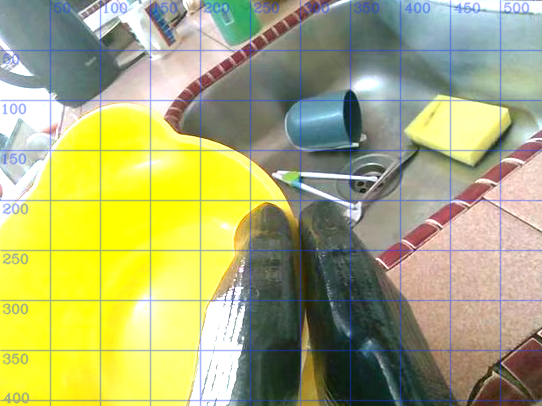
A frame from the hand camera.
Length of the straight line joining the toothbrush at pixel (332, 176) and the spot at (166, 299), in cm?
35.9 cm.
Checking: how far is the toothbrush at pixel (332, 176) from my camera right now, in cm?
48.1 cm.
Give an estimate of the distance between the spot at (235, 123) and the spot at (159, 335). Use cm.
42.2 cm.
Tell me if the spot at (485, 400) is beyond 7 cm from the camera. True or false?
True.
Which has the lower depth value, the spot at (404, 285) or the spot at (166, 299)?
The spot at (166, 299).
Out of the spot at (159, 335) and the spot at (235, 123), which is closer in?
The spot at (159, 335).
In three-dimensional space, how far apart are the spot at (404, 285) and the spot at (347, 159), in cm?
33.4 cm.
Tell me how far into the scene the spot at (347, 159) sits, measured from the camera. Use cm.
49.6 cm.
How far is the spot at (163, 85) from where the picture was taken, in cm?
54.1 cm.
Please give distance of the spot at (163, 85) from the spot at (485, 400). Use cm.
53.9 cm.
